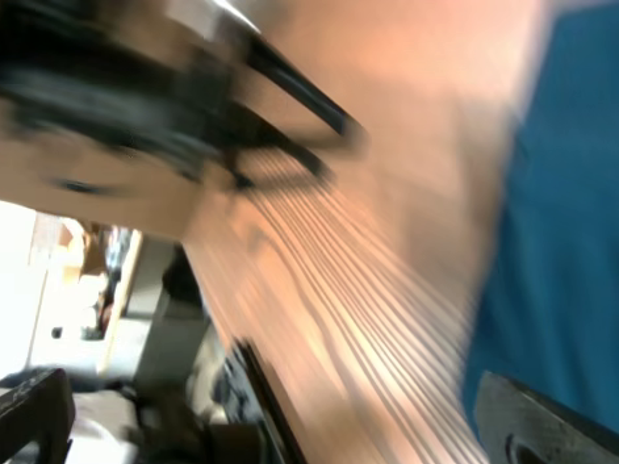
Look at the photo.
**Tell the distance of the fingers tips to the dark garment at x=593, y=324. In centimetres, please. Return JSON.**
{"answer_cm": 20.7}

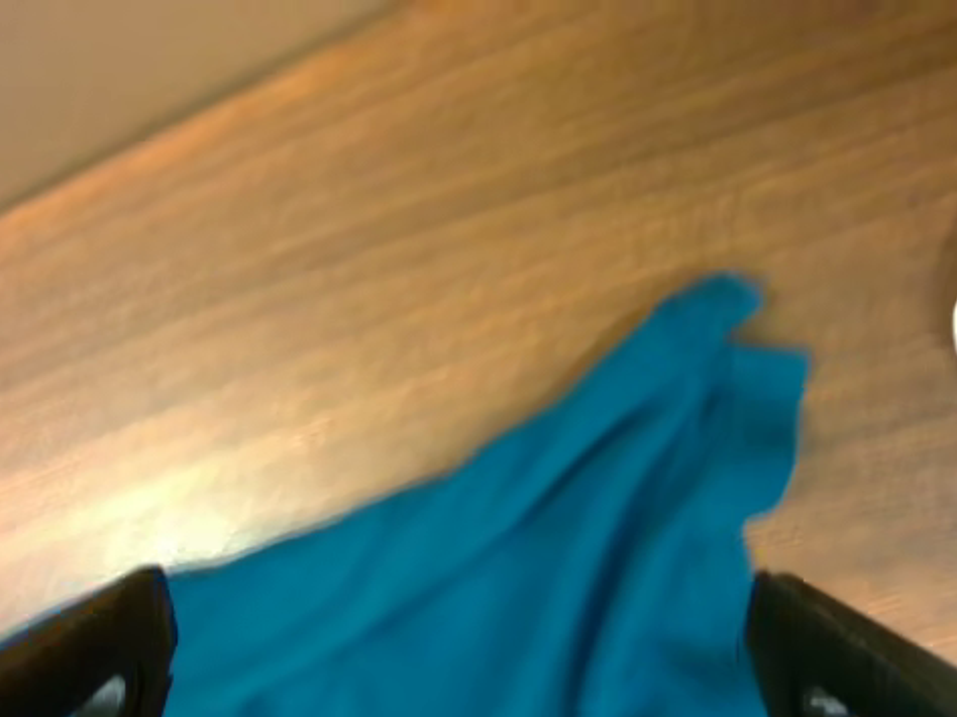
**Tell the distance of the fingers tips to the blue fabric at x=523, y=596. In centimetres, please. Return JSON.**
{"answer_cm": 15.1}

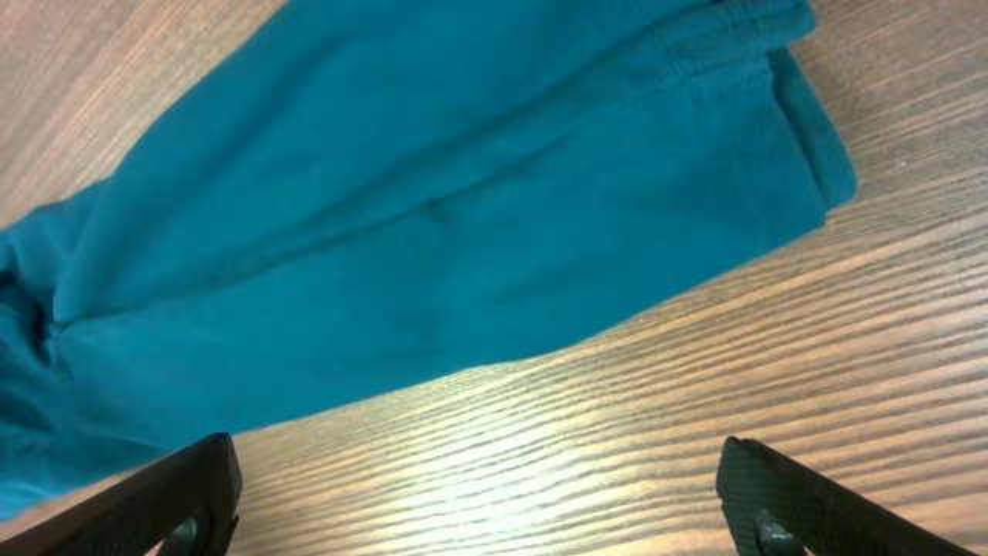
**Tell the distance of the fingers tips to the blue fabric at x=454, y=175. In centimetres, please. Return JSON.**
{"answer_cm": 16.0}

